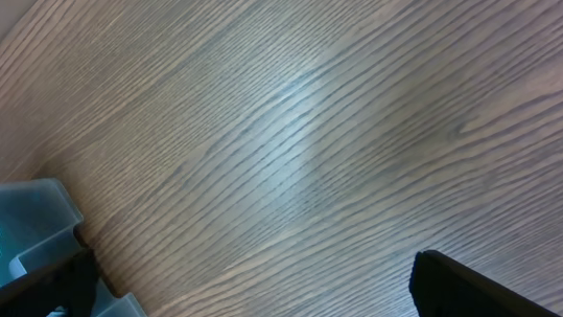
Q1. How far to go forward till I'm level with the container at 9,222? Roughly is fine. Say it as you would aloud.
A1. one hundred ninety-five millimetres

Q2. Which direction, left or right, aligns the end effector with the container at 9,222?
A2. left

